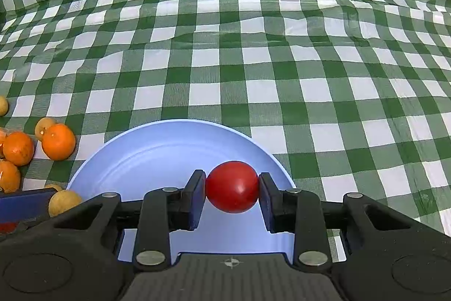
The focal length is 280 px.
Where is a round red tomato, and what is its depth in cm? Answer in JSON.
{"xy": [231, 184], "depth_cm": 13.4}
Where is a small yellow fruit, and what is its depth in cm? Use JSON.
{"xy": [61, 201], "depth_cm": 13.4}
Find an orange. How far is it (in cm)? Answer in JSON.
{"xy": [57, 139], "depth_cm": 23.5}
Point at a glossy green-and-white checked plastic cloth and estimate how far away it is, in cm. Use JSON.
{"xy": [338, 16], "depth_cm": 36.9}
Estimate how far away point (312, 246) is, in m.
0.062
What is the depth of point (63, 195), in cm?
13.9
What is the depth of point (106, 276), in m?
0.047
